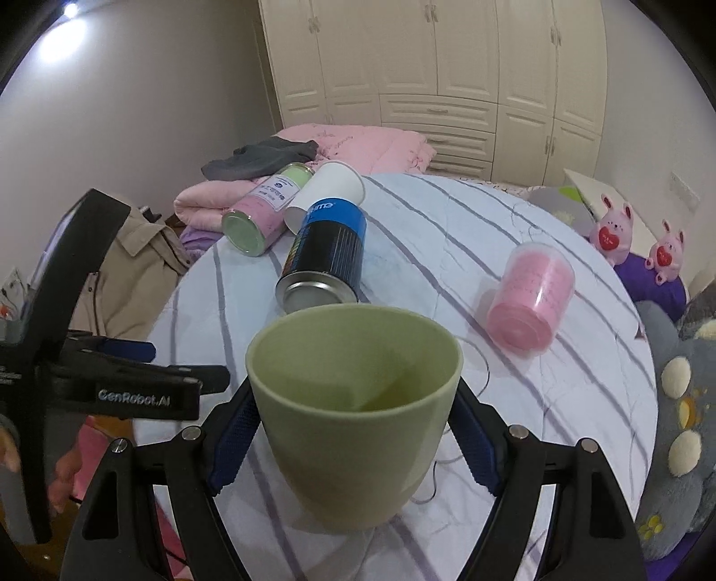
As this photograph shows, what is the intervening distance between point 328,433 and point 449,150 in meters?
2.006

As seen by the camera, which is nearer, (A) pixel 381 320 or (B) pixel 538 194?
(A) pixel 381 320

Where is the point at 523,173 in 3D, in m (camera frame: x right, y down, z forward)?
(1.180, -0.926, 1.487)

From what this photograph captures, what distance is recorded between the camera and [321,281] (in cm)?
19.1

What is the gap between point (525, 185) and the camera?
154.7cm

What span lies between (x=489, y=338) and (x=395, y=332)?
0.121 m

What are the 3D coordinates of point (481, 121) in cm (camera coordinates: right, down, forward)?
(83.1, -120.0, 135.5)

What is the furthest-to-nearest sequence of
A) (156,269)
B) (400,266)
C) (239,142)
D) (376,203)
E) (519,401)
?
1. (239,142)
2. (156,269)
3. (376,203)
4. (400,266)
5. (519,401)

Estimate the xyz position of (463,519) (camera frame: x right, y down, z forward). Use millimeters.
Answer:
(65, 125, 117)

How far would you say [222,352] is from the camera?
21.7 centimetres

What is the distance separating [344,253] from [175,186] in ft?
8.899

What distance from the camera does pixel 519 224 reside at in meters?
0.300

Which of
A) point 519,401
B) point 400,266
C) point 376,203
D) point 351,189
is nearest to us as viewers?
point 519,401

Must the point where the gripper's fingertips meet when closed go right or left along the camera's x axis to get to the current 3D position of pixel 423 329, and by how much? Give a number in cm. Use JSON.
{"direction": "right", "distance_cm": 2.8}

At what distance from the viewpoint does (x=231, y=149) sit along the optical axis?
252.6cm

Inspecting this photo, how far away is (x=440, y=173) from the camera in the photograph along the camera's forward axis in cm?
174.8

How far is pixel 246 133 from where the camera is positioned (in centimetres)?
264.2

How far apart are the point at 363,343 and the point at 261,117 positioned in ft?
12.257

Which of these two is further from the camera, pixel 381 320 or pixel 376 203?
pixel 376 203

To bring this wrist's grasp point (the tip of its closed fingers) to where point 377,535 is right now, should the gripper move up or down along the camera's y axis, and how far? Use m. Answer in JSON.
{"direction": "down", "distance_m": 0.095}

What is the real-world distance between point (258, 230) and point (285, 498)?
25.0 centimetres

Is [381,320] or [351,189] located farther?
[351,189]

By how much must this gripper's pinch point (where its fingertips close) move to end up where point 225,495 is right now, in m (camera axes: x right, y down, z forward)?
(-0.086, 0.089, 0.008)

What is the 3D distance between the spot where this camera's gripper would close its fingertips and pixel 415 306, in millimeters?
120

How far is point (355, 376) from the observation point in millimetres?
131

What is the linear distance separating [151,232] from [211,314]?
63.2 centimetres

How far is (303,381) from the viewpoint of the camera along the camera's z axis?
122 millimetres
